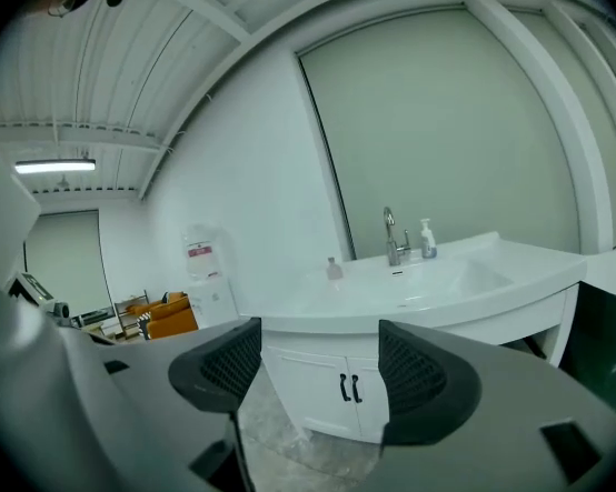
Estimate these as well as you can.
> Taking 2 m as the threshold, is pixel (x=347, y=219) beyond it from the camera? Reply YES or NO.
NO
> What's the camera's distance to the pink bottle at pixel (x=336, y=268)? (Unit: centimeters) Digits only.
80.6
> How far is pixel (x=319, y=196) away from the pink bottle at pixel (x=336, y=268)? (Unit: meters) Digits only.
0.399
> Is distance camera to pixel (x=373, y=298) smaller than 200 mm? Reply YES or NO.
NO
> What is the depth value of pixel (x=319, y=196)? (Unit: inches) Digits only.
35.1
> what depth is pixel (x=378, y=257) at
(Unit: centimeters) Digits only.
78.4
